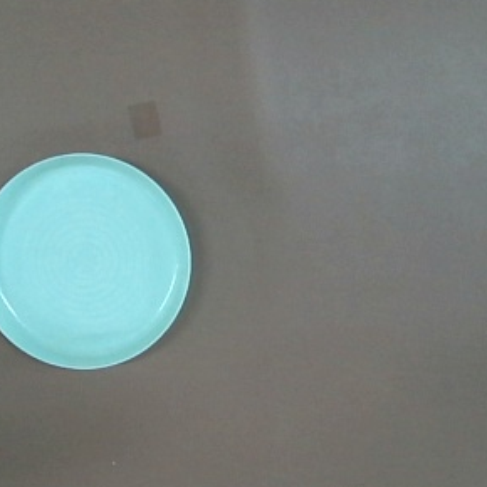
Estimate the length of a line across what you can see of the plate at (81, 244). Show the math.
Actual size ≈ 18.8 cm
Edge pixels: (83, 153), (83, 368)
Size in the image = 368 - 153 = 215 px
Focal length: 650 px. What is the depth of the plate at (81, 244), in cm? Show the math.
Distance from the camera = focal length · actual size / size in the image = 650 · 18.8 / 215 = 56.8 cm
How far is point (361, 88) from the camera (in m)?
0.563
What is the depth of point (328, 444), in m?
0.588
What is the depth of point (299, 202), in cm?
57.1
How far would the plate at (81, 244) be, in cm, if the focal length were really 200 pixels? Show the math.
Distance from the camera = focal length · actual size / size in the image = 200 · 18.8 / 215 = 17.5 cm
